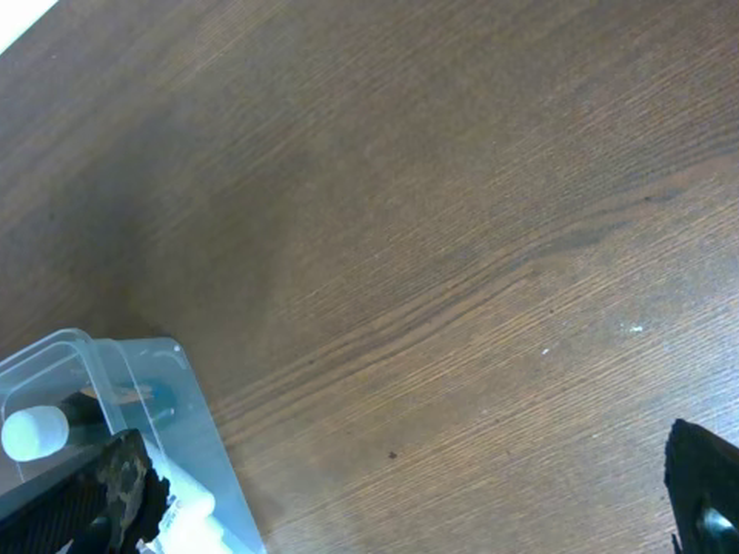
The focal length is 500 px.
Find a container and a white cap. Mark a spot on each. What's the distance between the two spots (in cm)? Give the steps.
Container: pixel (134, 371), depth ≈ 33.3 cm
White cap: pixel (34, 428), depth ≈ 29.1 cm
Gap across the image ≈ 4.6 cm
Depth gap = 33.3 - 29.1 = 4.2 cm
Total distance = √(gap across the image² + depth gap²) = √(4.6² + 4.2²) = 6.2 cm
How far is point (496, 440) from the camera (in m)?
0.332
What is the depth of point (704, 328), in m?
0.300
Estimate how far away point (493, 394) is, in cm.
33.3
